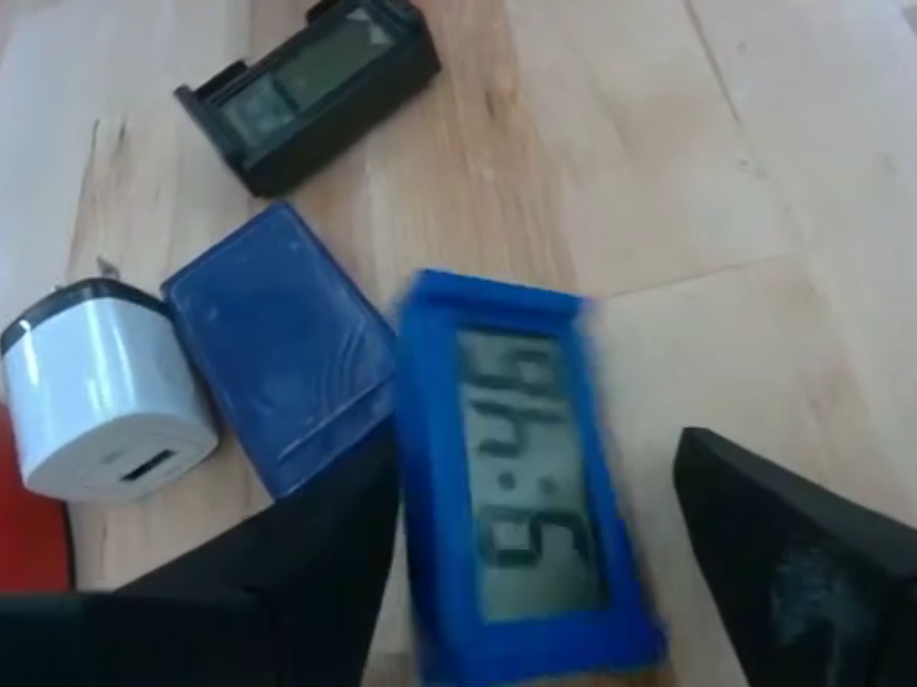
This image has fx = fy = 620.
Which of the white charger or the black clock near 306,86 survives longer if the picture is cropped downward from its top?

the white charger

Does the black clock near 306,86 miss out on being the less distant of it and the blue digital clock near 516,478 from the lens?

yes

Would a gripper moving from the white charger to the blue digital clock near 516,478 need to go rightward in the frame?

yes

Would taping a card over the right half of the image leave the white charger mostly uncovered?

yes

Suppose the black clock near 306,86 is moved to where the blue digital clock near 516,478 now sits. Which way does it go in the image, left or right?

right

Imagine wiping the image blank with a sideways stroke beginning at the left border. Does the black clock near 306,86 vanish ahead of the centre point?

yes

